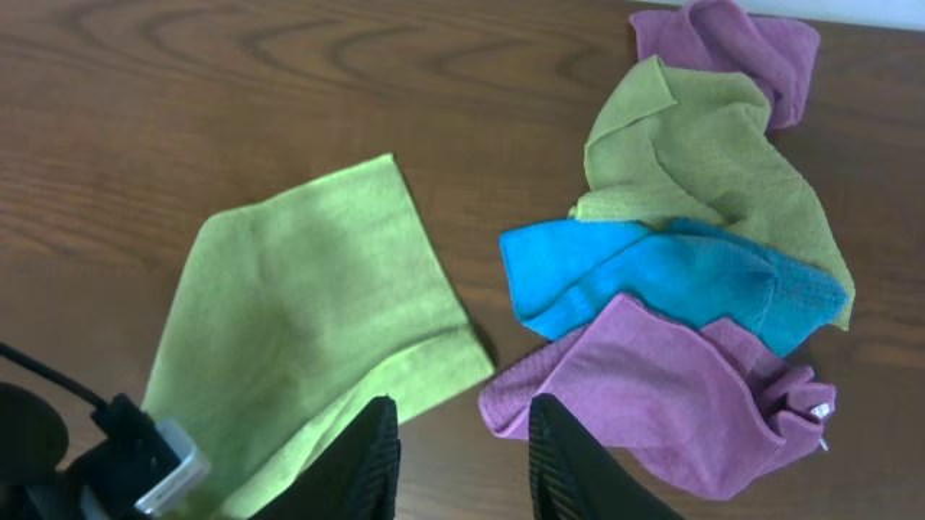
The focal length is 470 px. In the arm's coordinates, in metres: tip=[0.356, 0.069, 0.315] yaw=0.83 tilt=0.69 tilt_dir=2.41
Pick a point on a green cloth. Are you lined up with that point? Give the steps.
Green cloth: at (682, 159)
Going straight down, the gripper lands at: (463, 394)
Offset right in the picture ≈ 0.189 m
Offset up in the picture ≈ 0.196 m
Picture right, in the arm's axes = (cos(yaw), sin(yaw)) = (cos(0.83), sin(0.83)) = (0.675, 0.738)
Picture up, in the arm's axes = (-sin(yaw), cos(yaw)) = (-0.738, 0.675)
Move = offset right * picture right + offset up * picture up = 0.189 * (0.675, 0.738) + 0.196 * (-0.738, 0.675) = (-0.017, 0.272) m
Goal = tip + move = (0.356, 0.069) + (-0.017, 0.272) = (0.339, 0.341) m
Distance to move = sqrt((-0.017)^2 + 0.272^2) = 0.273 m
Lined up (within 0.02 m)? 0.273 >= 0.02, so no
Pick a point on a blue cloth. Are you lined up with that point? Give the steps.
Blue cloth: at (701, 273)
Going straight down, the gripper lands at: (463, 394)
Offset right in the picture ≈ 0.195 m
Offset up in the picture ≈ 0.096 m
Picture right, in the arm's axes = (cos(yaw), sin(yaw)) = (cos(0.83), sin(0.83)) = (0.675, 0.738)
Picture up, in the arm's axes = (-sin(yaw), cos(yaw)) = (-0.738, 0.675)
Move = offset right * picture right + offset up * picture up = 0.195 * (0.675, 0.738) + 0.096 * (-0.738, 0.675) = (0.061, 0.209) m
Goal = tip + move = (0.356, 0.069) + (0.061, 0.209) = (0.417, 0.278) m
Distance to move = sqrt(0.061^2 + 0.209^2) = 0.218 m
Lined up (within 0.02 m)? 0.218 >= 0.02, so no
